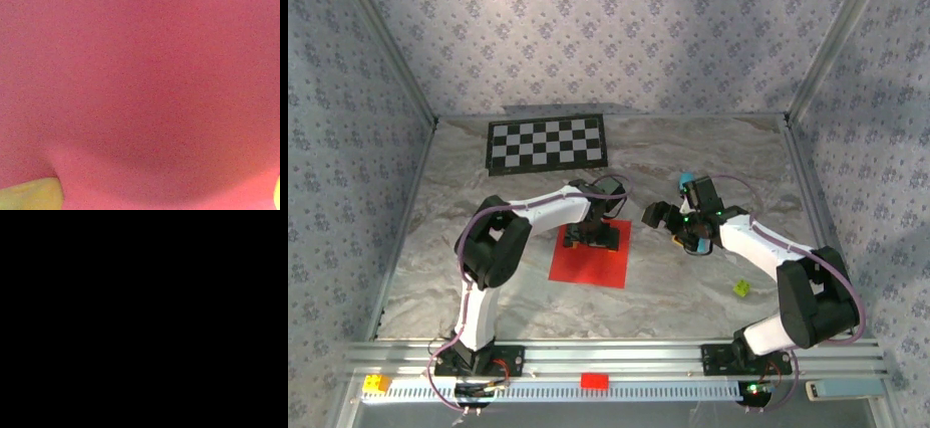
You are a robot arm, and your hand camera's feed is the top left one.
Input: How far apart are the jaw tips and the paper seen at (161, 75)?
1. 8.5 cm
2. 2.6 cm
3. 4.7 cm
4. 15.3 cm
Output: 3
